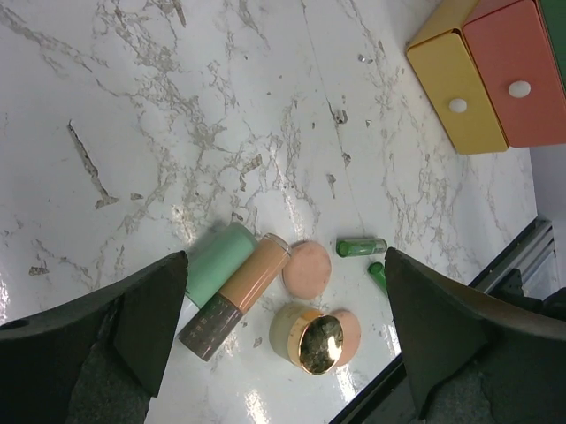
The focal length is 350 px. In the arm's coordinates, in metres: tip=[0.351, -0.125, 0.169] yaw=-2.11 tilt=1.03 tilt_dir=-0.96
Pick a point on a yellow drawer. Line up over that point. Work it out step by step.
Yellow drawer: at (440, 61)
Where the gripper would land: (175, 240)
Error right in the picture: about 0.310 m
Error up in the picture: about 0.215 m
Picture right, in the arm's axes = (cos(yaw), sin(yaw)) = (cos(-2.11), sin(-2.11)) = (-0.513, -0.858)
Picture up, in the arm's axes = (-sin(yaw), cos(yaw)) = (0.858, -0.513)
Move = error right * picture right + error up * picture up = 0.310 * (-0.513, -0.858) + 0.215 * (0.858, -0.513) = (0.025, -0.376) m
Target = tip + move = (0.351, -0.125) + (0.025, -0.376) = (0.376, -0.501) m
Distance to move = sqrt(0.025^2 + (-0.376)^2) = 0.377 m
Already lined up (within 0.02 m)? 0.377 >= 0.02, so no
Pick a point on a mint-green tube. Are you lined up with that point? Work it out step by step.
Mint-green tube: at (234, 243)
Where the gripper would land: (175, 240)
Error right in the picture: about 0.041 m
Error up in the picture: about -0.002 m
Picture right, in the arm's axes = (cos(yaw), sin(yaw)) = (cos(-2.11), sin(-2.11)) = (-0.513, -0.858)
Picture up, in the arm's axes = (-sin(yaw), cos(yaw)) = (0.858, -0.513)
Move = error right * picture right + error up * picture up = 0.041 * (-0.513, -0.858) + (-0.002) * (0.858, -0.513) = (-0.023, -0.034) m
Target = tip + move = (0.351, -0.125) + (-0.023, -0.034) = (0.328, -0.159) m
Distance to move = sqrt((-0.023)^2 + (-0.034)^2) = 0.041 m
Lined up (within 0.02 m)? 0.041 >= 0.02, so no
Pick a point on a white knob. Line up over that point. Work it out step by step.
White knob: at (519, 88)
Where the gripper would land: (175, 240)
Error right in the picture: about 0.356 m
Error up in the picture: about 0.168 m
Picture right, in the arm's axes = (cos(yaw), sin(yaw)) = (cos(-2.11), sin(-2.11)) = (-0.513, -0.858)
Picture up, in the arm's axes = (-sin(yaw), cos(yaw)) = (0.858, -0.513)
Move = error right * picture right + error up * picture up = 0.356 * (-0.513, -0.858) + 0.168 * (0.858, -0.513) = (-0.038, -0.392) m
Target = tip + move = (0.351, -0.125) + (-0.038, -0.392) = (0.313, -0.517) m
Distance to move = sqrt((-0.038)^2 + (-0.392)^2) = 0.394 m
Already lined up (within 0.02 m)? 0.394 >= 0.02, so no
